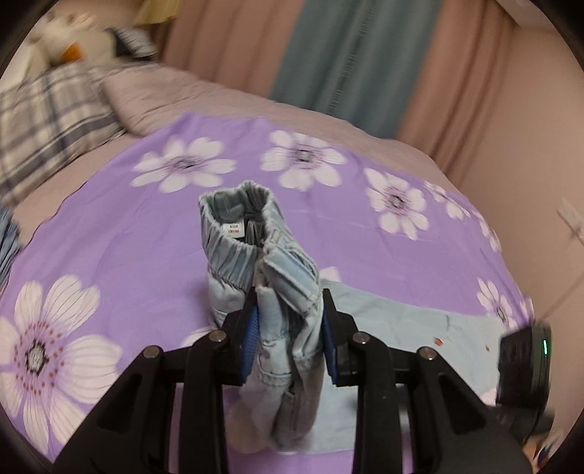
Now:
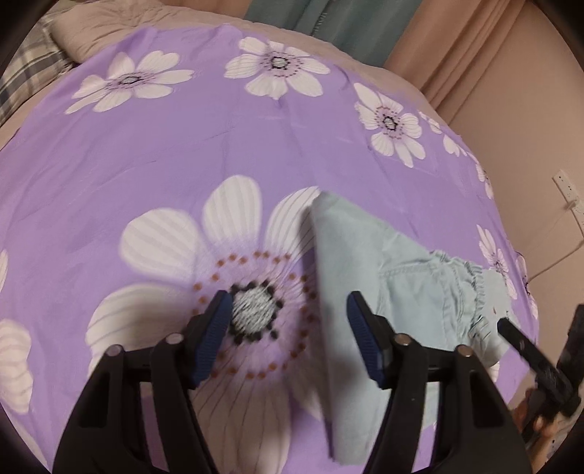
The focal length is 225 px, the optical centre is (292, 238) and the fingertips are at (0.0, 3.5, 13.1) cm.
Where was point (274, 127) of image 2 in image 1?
[303, 219]
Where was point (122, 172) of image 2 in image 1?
[196, 251]
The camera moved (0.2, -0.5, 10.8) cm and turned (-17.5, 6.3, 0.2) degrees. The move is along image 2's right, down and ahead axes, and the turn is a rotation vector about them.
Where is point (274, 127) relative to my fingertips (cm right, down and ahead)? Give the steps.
Same point in image 1: (303, 219)
Lens distortion: too large to triangulate
Depth: about 29.3 cm
Right of the camera: about -2.7 cm
Down from the camera: about -16.1 cm
Offset = (right, down, depth) - fingertips = (-2.7, -16.1, 29.3) - (0.0, 3.5, 13.1) = (-2.7, -19.6, 16.2) cm
Is that point where the fingertips would close? no
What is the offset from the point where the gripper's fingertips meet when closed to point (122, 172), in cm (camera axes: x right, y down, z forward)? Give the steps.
Same point in image 1: (196, 251)
Lens distortion: too large to triangulate
Depth: about 16.5 cm
Right of the camera: about -16.7 cm
Down from the camera: about -6.5 cm
Offset = (right, down, depth) - fingertips = (-16.7, -6.5, 16.5) - (0.0, 3.5, 13.1) = (-16.7, -10.0, 3.4) cm
Is that point where the fingertips would close? no
